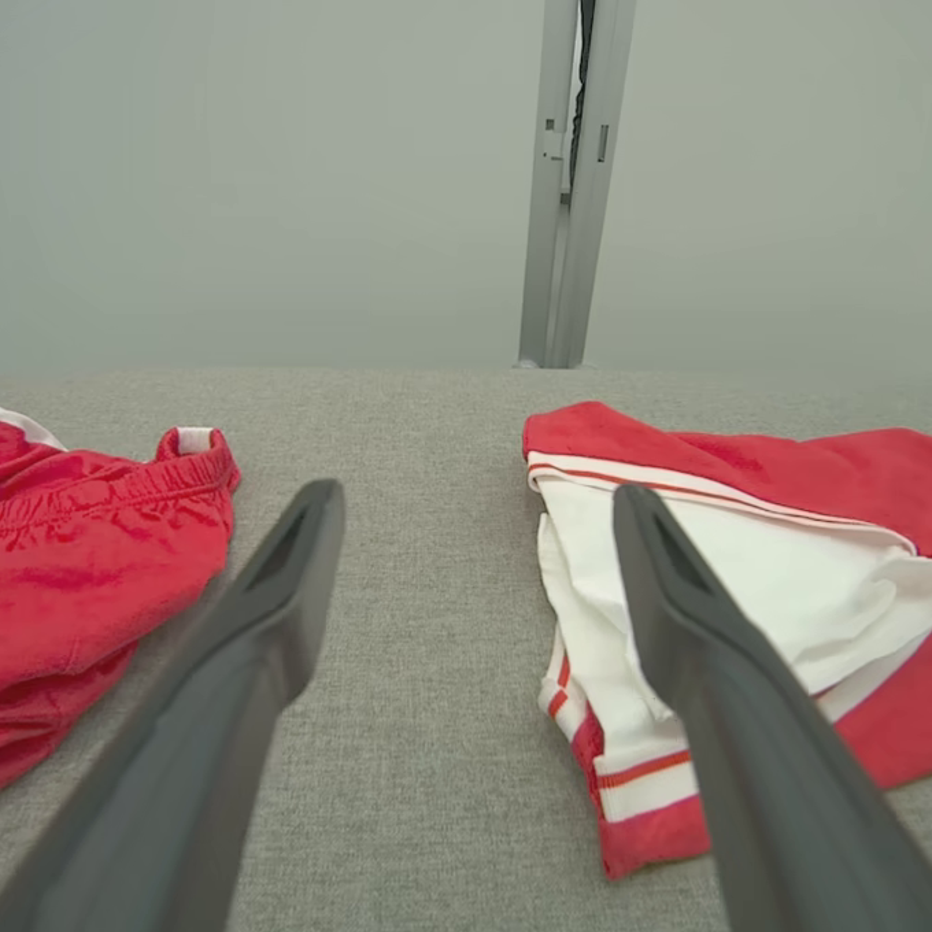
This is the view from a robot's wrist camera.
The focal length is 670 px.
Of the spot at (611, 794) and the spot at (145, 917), the spot at (611, 794) is lower.
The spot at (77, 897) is 14.6 centimetres above the work surface.
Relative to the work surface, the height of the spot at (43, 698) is 2.4 centimetres.
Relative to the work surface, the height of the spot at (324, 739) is 0.0 centimetres.
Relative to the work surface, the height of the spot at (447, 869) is 0.0 centimetres.
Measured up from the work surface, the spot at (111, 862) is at 14.5 centimetres.
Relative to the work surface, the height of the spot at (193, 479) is 2.4 centimetres.
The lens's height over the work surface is 20.4 centimetres.
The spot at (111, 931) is 14.4 centimetres above the work surface.
